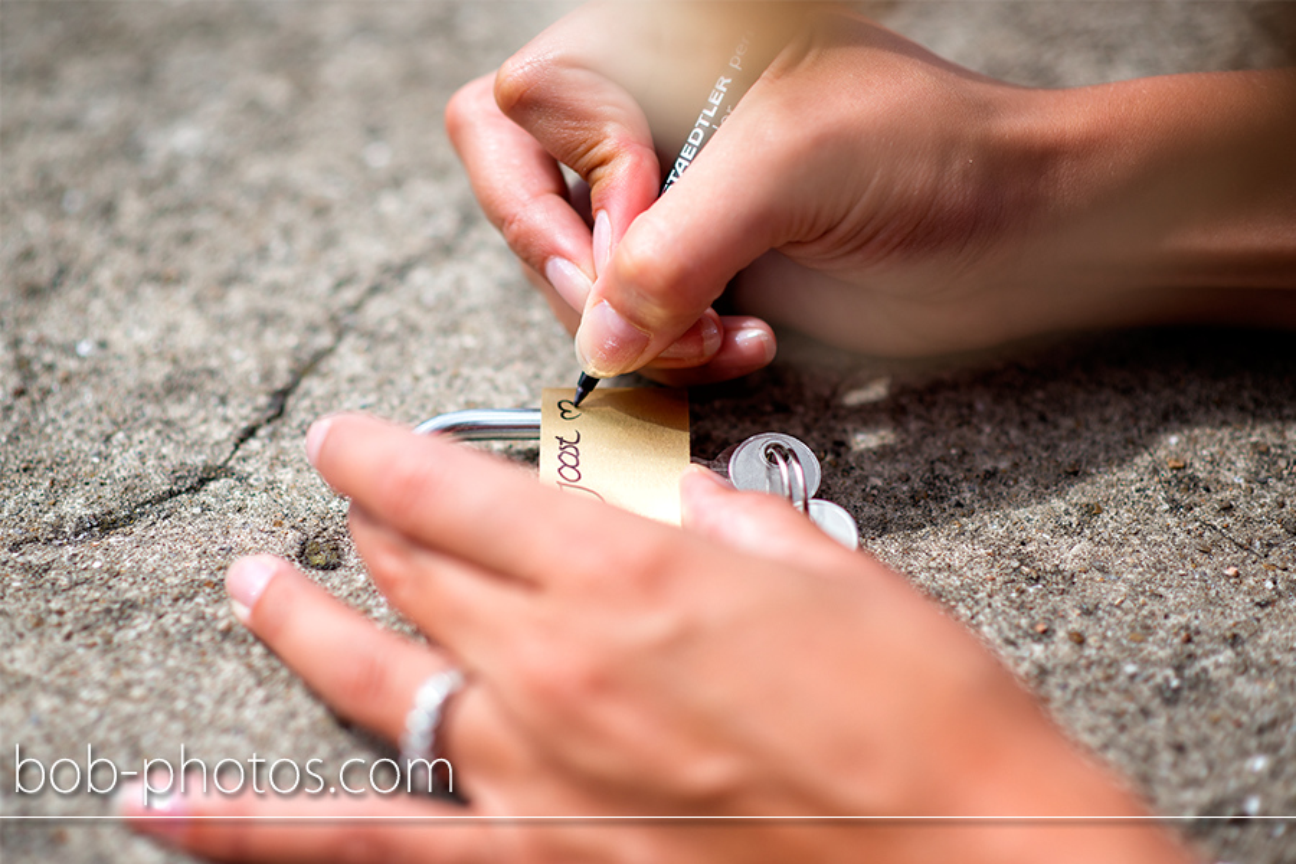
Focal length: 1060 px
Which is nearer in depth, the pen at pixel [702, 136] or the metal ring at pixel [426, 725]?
metal ring
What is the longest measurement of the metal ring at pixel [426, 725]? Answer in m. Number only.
0.02
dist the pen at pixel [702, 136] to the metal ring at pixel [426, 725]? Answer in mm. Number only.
123
